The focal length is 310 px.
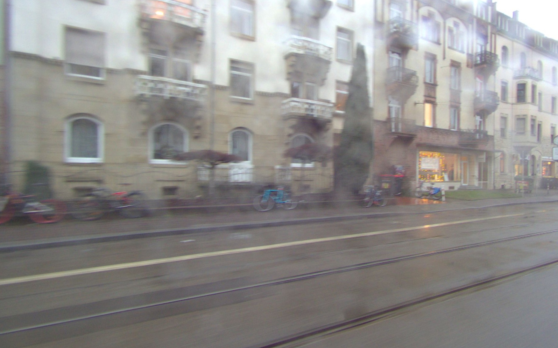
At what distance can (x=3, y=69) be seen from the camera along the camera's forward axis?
12.6 m

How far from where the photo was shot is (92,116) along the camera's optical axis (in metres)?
14.4

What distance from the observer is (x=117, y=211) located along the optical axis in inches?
366

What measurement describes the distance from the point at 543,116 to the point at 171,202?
43.4 metres

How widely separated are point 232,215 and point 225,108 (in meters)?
8.70

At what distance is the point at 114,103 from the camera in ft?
48.0

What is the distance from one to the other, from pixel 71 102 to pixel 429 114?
24.8 m

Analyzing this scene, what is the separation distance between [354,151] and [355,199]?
220 cm

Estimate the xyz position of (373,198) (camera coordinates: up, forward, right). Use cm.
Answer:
(-107, 1394, 426)

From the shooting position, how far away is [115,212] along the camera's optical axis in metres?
9.26

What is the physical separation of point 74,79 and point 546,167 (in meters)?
46.8

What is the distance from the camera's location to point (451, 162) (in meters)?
30.6

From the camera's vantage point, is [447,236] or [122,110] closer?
[447,236]

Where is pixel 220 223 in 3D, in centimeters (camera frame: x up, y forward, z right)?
(-129, 856, -159)

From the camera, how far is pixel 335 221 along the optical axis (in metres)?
9.75

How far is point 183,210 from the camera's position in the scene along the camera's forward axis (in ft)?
33.6

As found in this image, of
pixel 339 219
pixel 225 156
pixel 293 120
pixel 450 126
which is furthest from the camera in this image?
pixel 450 126

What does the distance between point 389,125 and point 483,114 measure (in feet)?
33.9

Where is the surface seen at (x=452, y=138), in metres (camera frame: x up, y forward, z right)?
(2.99, 27.05, 15.24)

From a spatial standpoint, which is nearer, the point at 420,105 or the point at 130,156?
the point at 130,156

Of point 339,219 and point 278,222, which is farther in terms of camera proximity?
point 339,219

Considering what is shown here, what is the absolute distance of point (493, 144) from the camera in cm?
3039

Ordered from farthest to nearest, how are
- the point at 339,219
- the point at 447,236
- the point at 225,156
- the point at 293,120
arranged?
the point at 293,120, the point at 225,156, the point at 339,219, the point at 447,236
